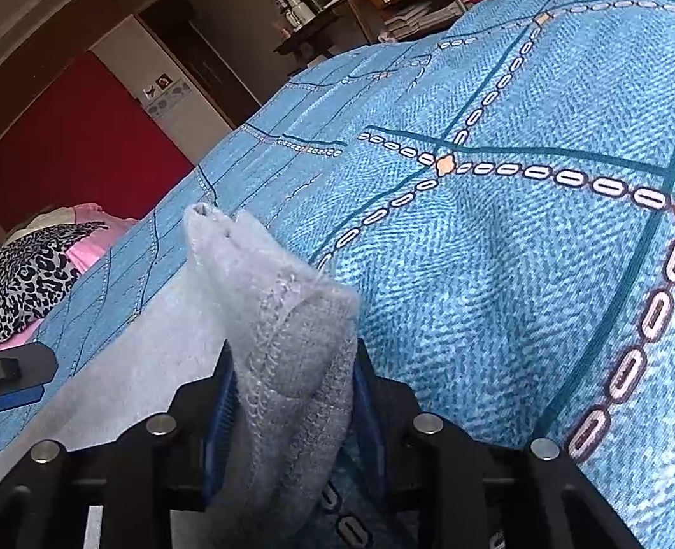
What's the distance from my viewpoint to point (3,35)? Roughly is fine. ~221cm
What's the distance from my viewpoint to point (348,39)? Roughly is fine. ~295cm
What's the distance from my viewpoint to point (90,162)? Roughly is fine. ~299cm
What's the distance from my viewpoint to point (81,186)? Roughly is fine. ~302cm
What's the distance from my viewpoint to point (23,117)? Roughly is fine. ~262cm
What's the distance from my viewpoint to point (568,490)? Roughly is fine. ~6cm
